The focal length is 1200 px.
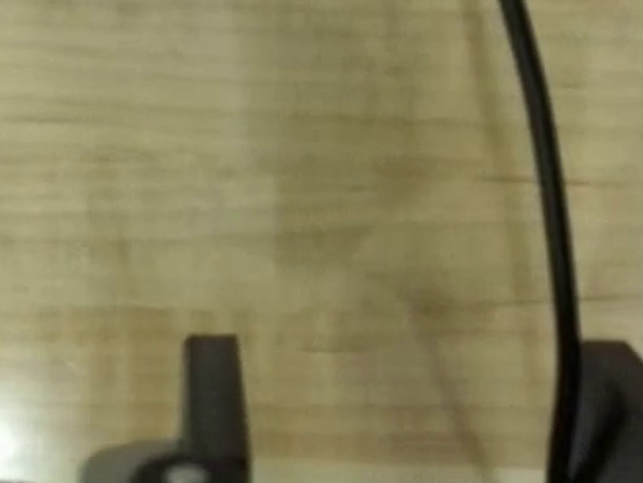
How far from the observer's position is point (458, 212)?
198 mm

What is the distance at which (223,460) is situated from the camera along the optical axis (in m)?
0.13

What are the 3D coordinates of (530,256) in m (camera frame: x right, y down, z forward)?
(0.034, 0.003, 0.200)

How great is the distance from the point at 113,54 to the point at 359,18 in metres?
0.04

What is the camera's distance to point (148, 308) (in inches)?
7.92

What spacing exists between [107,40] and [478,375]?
0.08 m

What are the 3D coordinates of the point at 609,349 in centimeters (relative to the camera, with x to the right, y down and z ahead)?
(3.8, 1.5, 16.5)

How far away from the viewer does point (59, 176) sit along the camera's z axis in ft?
0.64

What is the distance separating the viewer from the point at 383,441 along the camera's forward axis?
0.681 ft

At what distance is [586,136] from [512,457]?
56mm

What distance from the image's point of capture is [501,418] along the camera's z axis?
20.7 centimetres

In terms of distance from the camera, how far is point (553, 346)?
204 mm

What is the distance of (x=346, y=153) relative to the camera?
0.640 ft

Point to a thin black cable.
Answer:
[526, 74]

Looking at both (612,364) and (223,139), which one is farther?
(223,139)

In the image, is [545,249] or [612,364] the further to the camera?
[545,249]

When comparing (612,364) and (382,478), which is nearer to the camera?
(612,364)

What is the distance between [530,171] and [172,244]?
5.9 cm
